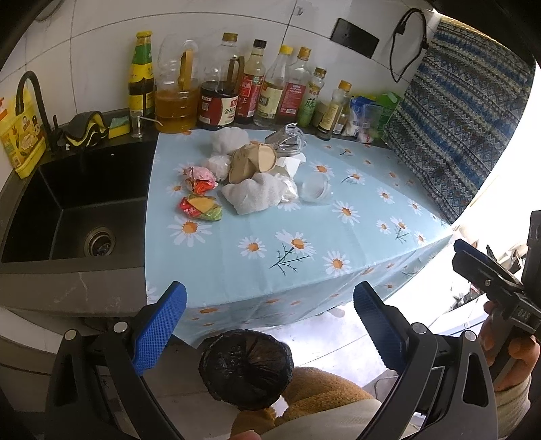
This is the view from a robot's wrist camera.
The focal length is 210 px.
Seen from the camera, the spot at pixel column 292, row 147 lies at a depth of 36.6 cm.
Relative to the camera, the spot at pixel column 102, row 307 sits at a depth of 19.9 cm.
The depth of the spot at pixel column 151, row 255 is 26.4 cm.
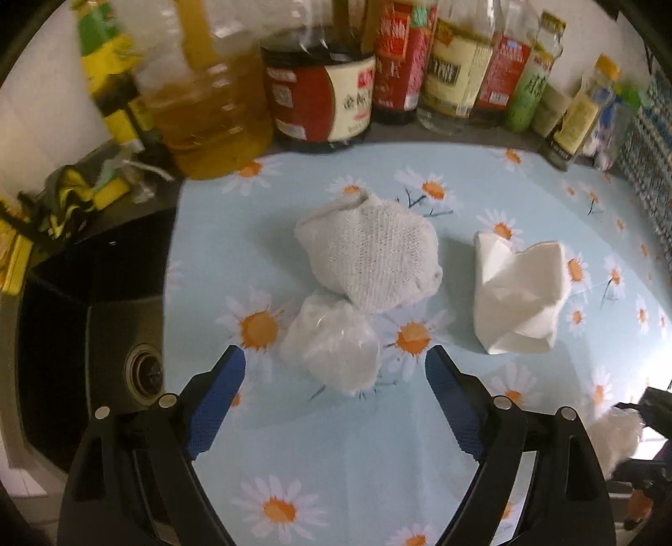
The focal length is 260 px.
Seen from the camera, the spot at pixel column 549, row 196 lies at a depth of 22.0 cm.
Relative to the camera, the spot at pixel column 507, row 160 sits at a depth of 23.7 cm.
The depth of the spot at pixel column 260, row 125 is 21.3 cm.
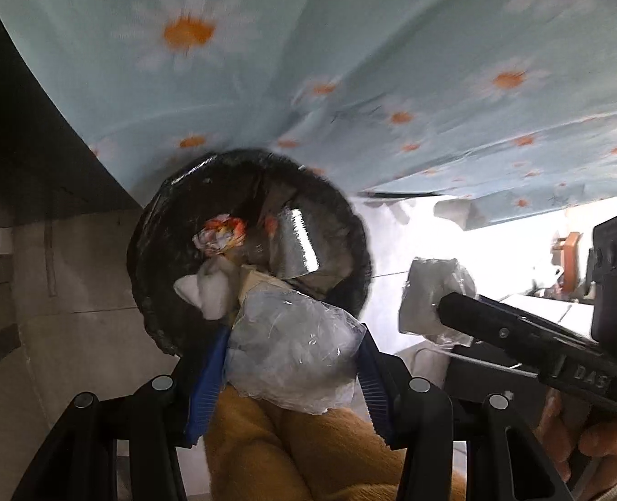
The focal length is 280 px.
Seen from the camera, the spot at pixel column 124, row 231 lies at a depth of 63.7 cm.
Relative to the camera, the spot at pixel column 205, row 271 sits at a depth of 33.1 cm.
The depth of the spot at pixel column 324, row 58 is 12.8 cm.
